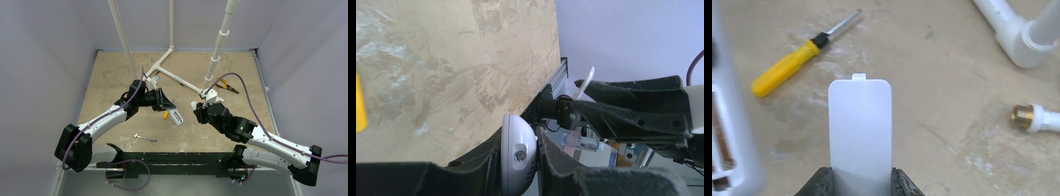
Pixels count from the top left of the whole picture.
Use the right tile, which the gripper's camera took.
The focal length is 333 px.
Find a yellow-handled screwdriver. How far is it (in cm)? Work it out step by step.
Position in the image: (793, 63)
Opposite edges: (753, 93), (858, 11)
Apparent size = √((858 − 753)² + (93 − 11)²) = 133 px
Real size ≈ 14.6 cm
Depth = focal length × real size ÷ apparent size = 333 × 14.6 ÷ 133 = 36.6 cm
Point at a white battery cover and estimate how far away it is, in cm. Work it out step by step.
Position in the image: (860, 138)
Opposite edges: (830, 148), (892, 147)
Apparent size = √((892 − 830)² + (148 − 147)²) = 62 px
Real size ≈ 2.6 cm
Depth = focal length × real size ÷ apparent size = 333 × 2.6 ÷ 62 = 14.0 cm
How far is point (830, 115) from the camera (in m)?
0.14
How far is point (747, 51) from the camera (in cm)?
37.0
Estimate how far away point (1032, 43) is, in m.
0.30
